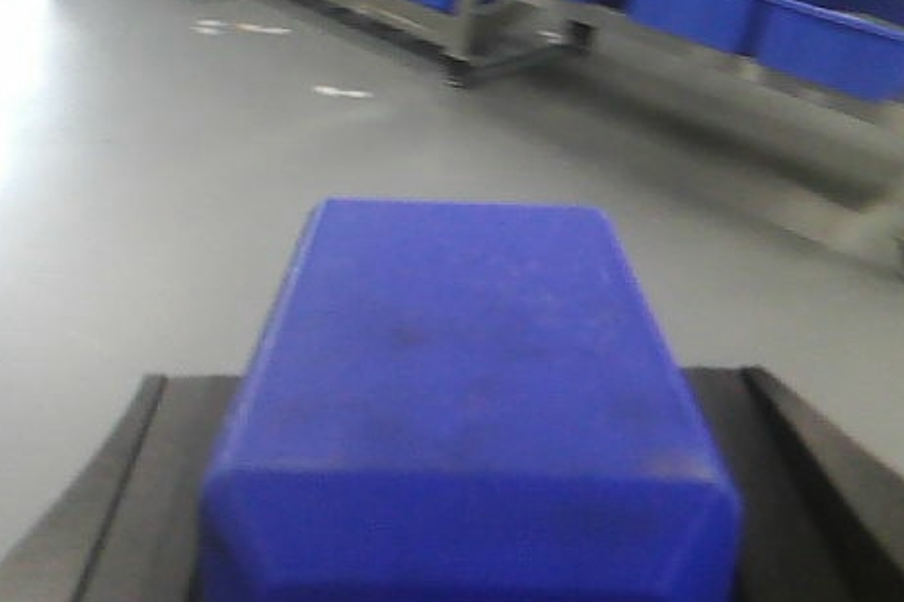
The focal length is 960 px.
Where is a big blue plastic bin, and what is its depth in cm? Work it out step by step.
Pixel: (468, 474)
Endpoints: (221, 437), (710, 437)
Apparent size = 710 - 221 = 489 px
Actual size ≈ 4.1 cm
Distance from the camera = focal length * actual size / apparent size = 960 * 4.1 / 489 = 8.0 cm
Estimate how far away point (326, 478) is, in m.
0.07
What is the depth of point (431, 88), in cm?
274.0
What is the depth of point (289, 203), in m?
2.10
